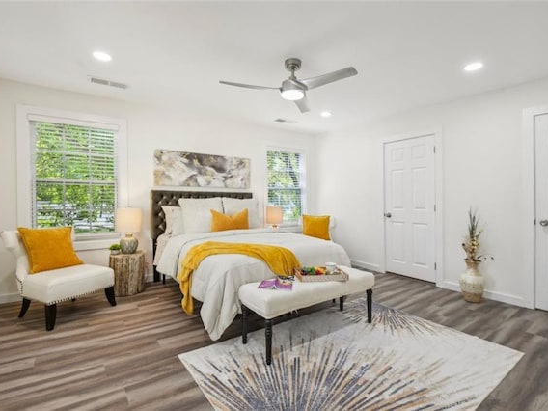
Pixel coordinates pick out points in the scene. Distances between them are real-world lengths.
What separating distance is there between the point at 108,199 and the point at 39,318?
1678mm

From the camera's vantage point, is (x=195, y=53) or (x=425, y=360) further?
(x=195, y=53)

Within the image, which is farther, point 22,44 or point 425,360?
point 22,44

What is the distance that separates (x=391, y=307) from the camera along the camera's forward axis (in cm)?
331

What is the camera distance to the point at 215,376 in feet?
6.67

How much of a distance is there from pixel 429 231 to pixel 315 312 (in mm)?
2277

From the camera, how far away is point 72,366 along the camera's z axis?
219cm

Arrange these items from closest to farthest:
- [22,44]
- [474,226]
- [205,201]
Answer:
[22,44] → [474,226] → [205,201]

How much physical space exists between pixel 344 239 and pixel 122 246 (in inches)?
147

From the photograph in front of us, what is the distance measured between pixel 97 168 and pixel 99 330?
7.47ft

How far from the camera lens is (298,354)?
2323 millimetres

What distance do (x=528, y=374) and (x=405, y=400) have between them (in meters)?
1.00

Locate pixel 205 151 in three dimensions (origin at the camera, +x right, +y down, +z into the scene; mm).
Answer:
(-1129, -894, 4899)

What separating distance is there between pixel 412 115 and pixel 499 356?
3.37 m

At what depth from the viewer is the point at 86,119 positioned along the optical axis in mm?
3934

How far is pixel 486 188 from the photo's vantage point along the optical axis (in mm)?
3637

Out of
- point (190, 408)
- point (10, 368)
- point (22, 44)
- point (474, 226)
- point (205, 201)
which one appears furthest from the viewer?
point (205, 201)

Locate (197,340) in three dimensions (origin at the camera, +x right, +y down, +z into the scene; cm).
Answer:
(-67, 117, 257)

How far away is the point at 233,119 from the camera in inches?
198

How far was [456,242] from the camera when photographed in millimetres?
3938

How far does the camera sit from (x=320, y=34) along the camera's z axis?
2422 millimetres

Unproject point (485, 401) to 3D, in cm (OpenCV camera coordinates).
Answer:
(129, 120, 176)

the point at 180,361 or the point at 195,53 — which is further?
the point at 195,53
